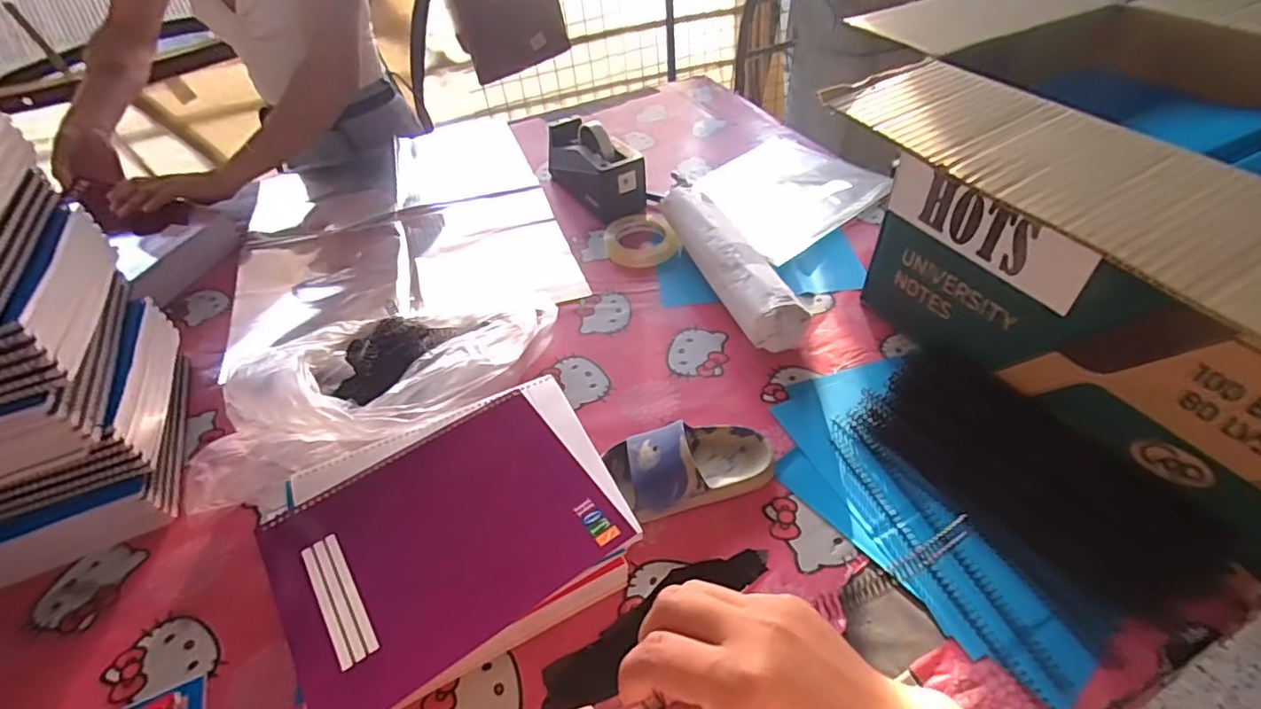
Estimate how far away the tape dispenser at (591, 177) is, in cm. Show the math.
Opposite edges: (548, 127), (645, 208)
Actual span: about 20.3 cm
Span in pixels = sqrt((645 - 548)^2 + (208 - 127)^2) = 126 px
Focal length: about 590 px
Distance from the camera = focal length * actual span / span in pixels = 590 * 20.3 / 126 = 95.1 cm
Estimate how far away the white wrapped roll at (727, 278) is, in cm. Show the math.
Opposite edges: (674, 187), (795, 349)
Actual span: about 26.4 cm
Span in pixels = sqrt((795 - 674)^2 + (349 - 187)^2) = 202 px
Distance from the camera = focal length * actual span / span in pixels = 590 * 26.4 / 202 = 77.1 cm
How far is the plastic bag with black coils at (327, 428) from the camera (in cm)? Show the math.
Opposite edges: (184, 506), (556, 308)
Actual span: about 45.4 cm
Span in pixels = sqrt((556 - 184)^2 + (506 - 308)^2) = 421 px
Distance from the camera = focal length * actual span / span in pixels = 590 * 45.4 / 421 = 63.6 cm
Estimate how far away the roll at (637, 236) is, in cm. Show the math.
Opposite edges: (603, 241), (679, 241)
Actual span: about 11.3 cm
Span in pixels = 679 - 603 = 76 px
Distance from the camera = focal length * actual span / span in pixels = 590 * 11.3 / 76 = 87.7 cm
